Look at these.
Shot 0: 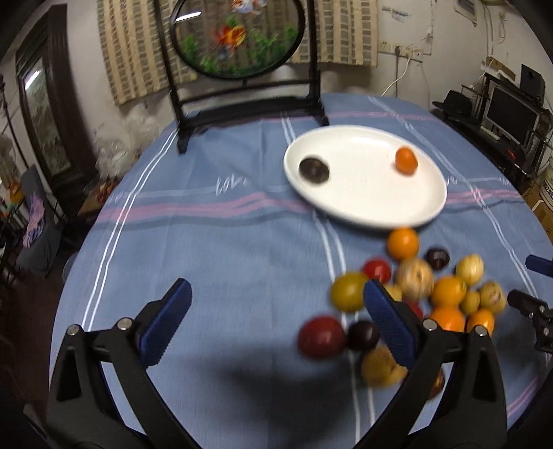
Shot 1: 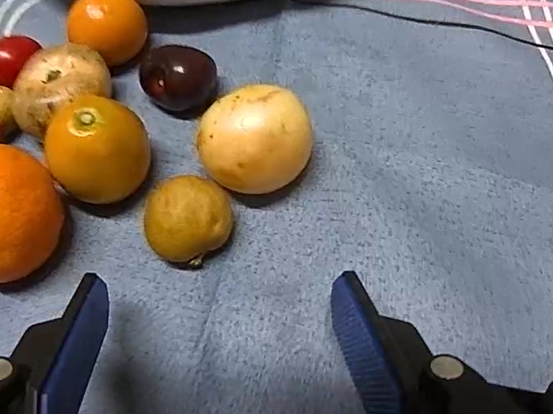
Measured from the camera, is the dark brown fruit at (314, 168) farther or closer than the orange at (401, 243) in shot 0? farther
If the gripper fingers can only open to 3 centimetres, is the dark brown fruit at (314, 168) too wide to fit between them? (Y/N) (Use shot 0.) Y
